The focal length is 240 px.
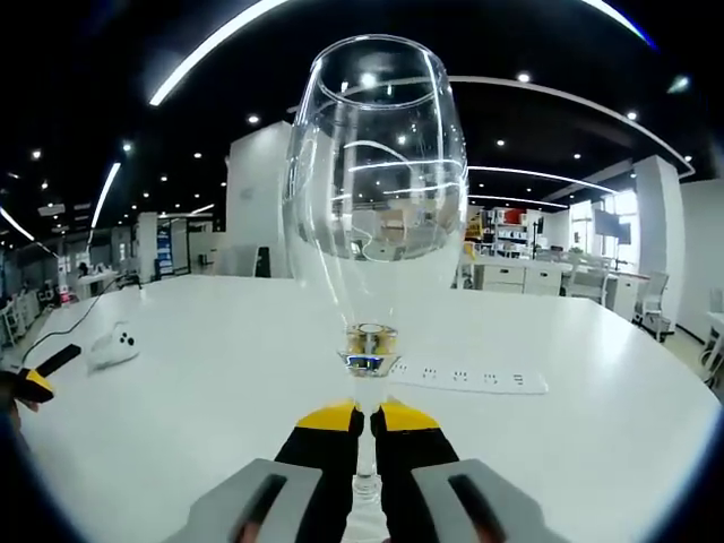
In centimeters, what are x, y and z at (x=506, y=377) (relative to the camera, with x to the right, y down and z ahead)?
(20.3, 13.1, 28.1)

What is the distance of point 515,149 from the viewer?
10.413 ft

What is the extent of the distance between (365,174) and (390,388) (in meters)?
0.274

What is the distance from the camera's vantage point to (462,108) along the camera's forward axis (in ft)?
7.924

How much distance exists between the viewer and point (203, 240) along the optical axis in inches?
242.42

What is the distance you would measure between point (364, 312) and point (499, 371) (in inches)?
12.30

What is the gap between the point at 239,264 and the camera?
5.075 ft

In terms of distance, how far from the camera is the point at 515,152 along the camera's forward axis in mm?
3273

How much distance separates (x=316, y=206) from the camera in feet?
0.281

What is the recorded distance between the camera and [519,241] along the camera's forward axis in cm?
492.6

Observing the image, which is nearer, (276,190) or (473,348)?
(473,348)

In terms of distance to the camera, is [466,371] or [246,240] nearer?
[466,371]

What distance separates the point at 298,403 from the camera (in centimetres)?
25.9

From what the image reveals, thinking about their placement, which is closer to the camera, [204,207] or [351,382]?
[351,382]

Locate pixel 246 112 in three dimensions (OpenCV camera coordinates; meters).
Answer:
(-1.587, -2.328, 2.278)

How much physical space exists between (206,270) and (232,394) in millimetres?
7949

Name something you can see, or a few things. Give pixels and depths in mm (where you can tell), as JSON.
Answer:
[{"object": "small controller", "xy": [113, 343]}, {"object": "clear stemmed glass", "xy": [377, 181]}, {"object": "white power strip", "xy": [470, 376], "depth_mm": 301}]

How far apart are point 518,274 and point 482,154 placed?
124.25 inches
